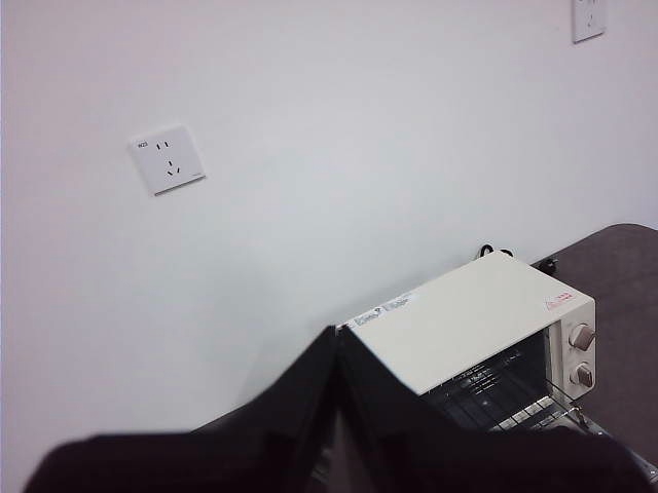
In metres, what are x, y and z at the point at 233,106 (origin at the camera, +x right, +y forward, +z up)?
(-0.160, 0.727, 0.219)

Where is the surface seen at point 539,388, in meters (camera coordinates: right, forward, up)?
(0.325, 0.753, -0.228)

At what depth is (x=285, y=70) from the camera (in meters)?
0.738

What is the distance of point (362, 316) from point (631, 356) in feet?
1.576

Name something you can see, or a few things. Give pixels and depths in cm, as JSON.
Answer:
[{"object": "cream-white oven", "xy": [463, 324], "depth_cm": 68.2}]

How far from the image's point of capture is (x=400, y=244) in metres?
0.957

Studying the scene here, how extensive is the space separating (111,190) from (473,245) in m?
0.725

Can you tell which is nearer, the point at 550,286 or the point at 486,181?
the point at 550,286

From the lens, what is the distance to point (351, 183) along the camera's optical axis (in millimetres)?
859

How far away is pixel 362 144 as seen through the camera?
83.8 centimetres

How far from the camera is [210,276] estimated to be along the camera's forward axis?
0.819 meters

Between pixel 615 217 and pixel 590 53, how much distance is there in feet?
1.389

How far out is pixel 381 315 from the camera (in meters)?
0.750

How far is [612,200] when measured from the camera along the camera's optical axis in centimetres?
114.8

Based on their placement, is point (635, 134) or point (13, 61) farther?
point (635, 134)

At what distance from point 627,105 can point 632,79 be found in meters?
0.055

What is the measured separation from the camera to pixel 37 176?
661 millimetres

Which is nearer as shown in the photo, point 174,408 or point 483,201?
point 174,408
